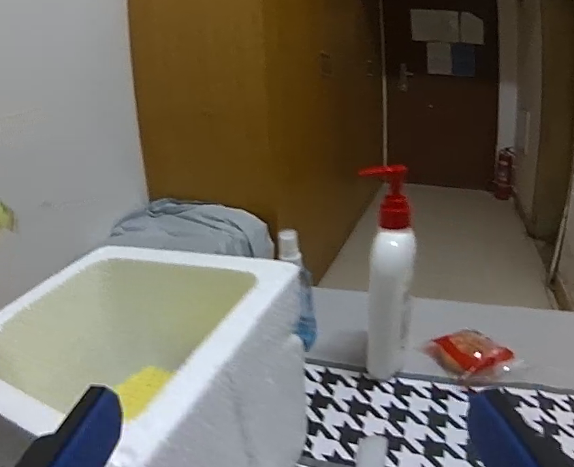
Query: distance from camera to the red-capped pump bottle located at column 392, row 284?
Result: I'd say 34.4 cm.
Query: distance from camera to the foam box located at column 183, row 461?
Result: I'd say 14.2 cm.
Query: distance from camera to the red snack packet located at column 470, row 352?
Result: I'd say 36.8 cm.
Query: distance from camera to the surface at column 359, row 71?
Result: I'd say 267.1 cm.
